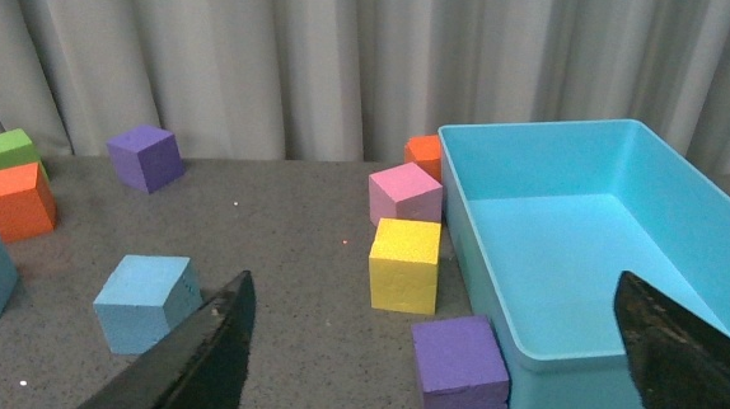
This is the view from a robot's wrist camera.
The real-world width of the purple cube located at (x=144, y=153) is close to 0.09 metres.
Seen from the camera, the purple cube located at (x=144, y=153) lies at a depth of 0.63 metres.
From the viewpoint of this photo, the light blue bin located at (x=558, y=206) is 0.61 metres away.
